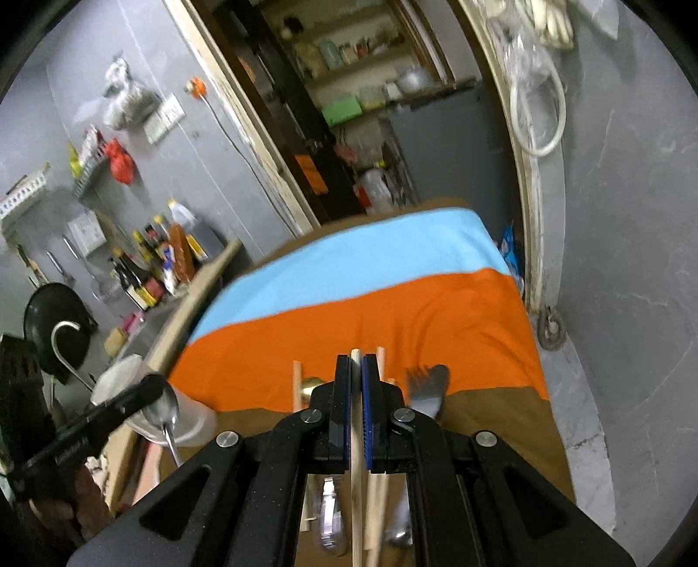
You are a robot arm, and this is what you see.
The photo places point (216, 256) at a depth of 0.788 m.
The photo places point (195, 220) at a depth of 0.716 m.
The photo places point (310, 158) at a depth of 1.363 m.
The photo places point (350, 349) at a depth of 0.285 m.
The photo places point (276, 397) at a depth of 0.276 m.
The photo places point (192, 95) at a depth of 0.505 m.
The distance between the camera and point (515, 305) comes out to 0.260 m.
